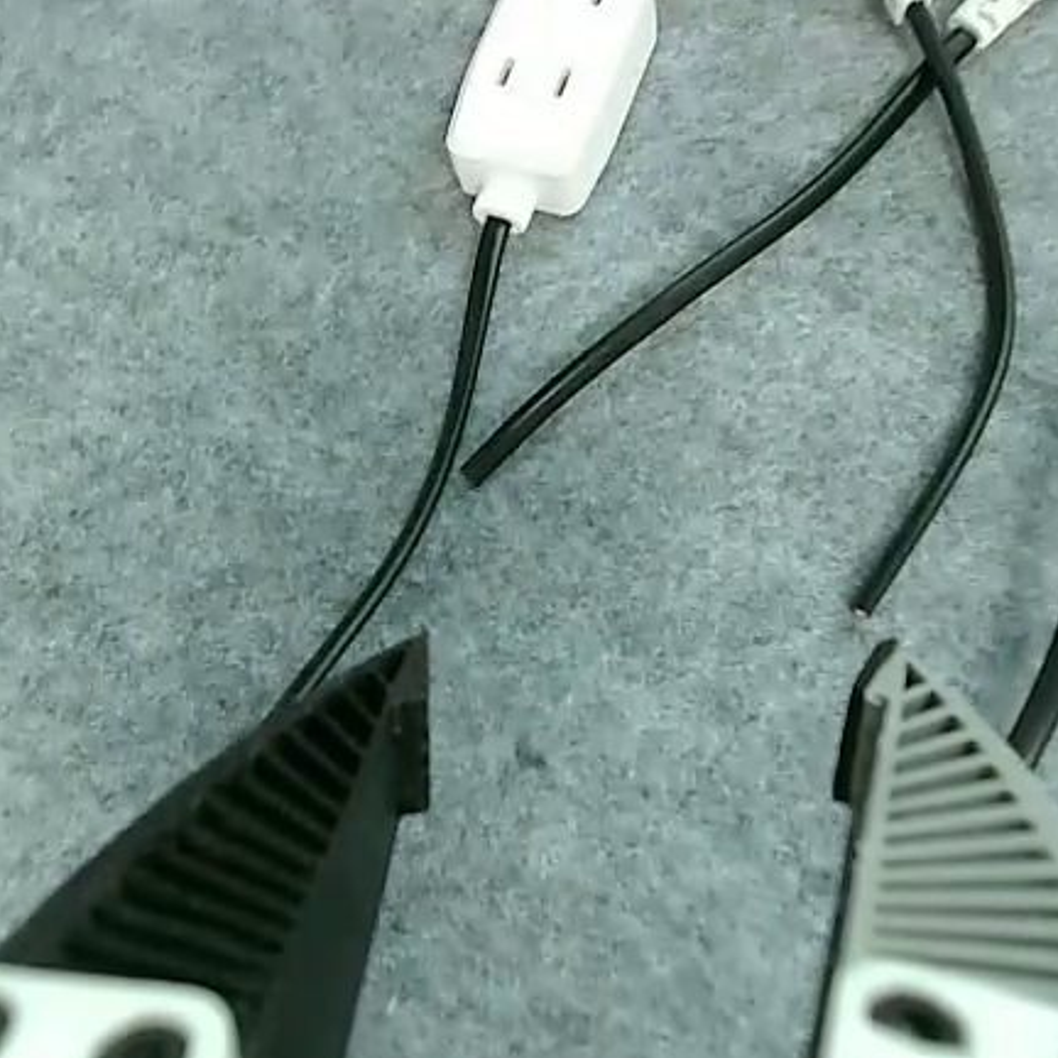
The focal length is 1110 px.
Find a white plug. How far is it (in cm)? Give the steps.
Pixel: (559, 64)
Edge pixels: (474, 59), (624, 118)
Span in the image = sqrt((624 - 474)^2 + (118 - 59)^2) = 161 px
Real span: about 3.2 cm
Distance = focal length * real span / span in the image = 1110 * 3.2 / 161 = 22.1 cm
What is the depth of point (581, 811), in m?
0.182
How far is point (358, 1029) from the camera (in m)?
0.177
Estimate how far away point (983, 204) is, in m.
0.205
